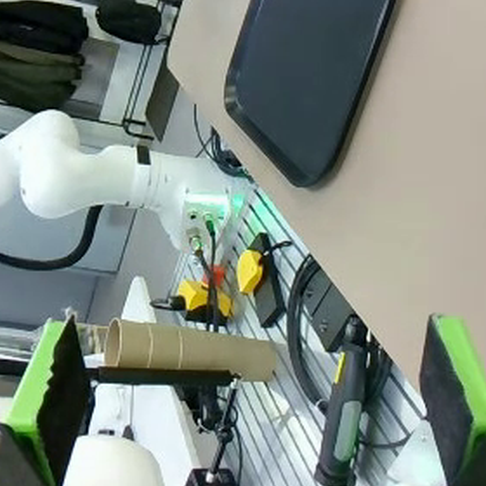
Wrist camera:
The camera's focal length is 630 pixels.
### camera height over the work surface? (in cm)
32.6

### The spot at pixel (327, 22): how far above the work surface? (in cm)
0.0

